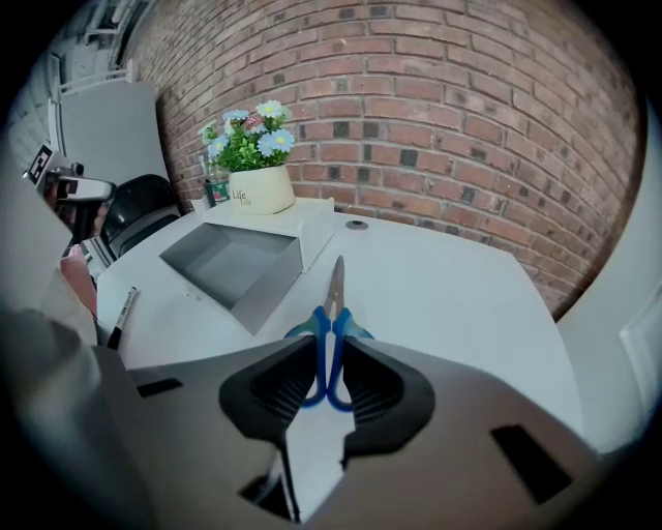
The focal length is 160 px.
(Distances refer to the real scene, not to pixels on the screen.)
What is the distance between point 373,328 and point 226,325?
0.19m

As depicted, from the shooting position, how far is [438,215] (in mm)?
383

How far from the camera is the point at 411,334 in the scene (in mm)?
166

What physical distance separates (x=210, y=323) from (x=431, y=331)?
287mm

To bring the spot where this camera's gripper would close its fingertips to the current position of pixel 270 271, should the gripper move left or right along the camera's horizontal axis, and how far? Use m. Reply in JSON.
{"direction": "left", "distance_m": 0.064}

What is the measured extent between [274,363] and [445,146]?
0.49 m

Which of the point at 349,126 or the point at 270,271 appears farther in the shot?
the point at 349,126

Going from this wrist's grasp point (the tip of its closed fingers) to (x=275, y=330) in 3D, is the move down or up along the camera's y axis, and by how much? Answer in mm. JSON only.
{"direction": "down", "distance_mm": 28}

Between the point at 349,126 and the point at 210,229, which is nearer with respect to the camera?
the point at 210,229

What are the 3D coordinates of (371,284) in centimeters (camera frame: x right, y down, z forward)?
(6.1, 3.3, 23.4)

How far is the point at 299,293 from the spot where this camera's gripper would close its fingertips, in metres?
0.12

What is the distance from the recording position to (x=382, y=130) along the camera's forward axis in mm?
309

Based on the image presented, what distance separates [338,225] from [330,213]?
0.09 metres

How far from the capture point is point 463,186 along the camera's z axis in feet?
1.02

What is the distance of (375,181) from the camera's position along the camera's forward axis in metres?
0.39

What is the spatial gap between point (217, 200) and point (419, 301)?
56.1cm

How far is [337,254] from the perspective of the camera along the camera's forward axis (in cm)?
29.5

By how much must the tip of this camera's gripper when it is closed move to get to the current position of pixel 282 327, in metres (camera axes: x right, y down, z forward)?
(-0.052, 0.025, 0.069)

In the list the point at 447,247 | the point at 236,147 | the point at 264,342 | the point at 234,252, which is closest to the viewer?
the point at 264,342

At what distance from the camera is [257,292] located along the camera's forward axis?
15.5 cm

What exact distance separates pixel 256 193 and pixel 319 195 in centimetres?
27.2

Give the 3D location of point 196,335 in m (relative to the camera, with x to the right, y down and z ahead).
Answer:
(-0.176, 0.094, 0.153)

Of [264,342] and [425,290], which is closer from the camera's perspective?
[264,342]

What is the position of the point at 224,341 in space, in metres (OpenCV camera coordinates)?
(-0.129, 0.094, 0.154)

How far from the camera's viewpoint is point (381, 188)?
401 millimetres

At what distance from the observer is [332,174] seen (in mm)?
419

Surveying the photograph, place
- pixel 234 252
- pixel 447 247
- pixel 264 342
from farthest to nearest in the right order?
pixel 447 247 → pixel 234 252 → pixel 264 342
